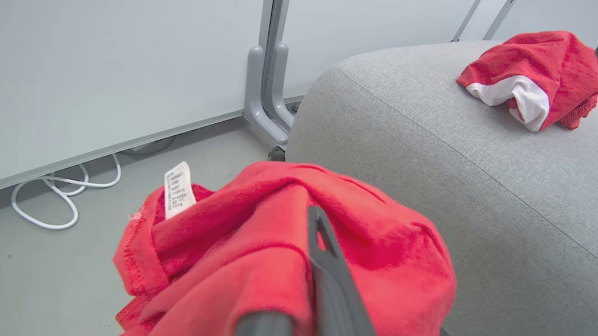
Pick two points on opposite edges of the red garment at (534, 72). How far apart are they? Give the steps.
True span ≈ 15.3 cm
Opposite edges: (496, 46), (589, 111)
Apparent span = √((589 - 496)² + (111 - 46)²) = 113 px
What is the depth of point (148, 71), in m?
0.504
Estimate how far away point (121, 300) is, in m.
0.444
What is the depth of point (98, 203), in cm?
54.5
